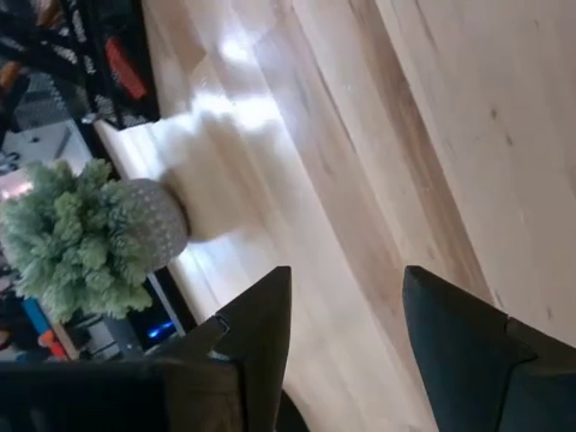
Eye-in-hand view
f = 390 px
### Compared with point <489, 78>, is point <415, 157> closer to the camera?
Nope

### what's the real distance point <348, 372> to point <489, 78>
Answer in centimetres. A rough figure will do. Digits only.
24

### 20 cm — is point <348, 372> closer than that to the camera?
Nope

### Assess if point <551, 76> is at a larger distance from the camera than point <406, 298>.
Yep

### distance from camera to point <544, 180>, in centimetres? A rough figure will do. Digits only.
15

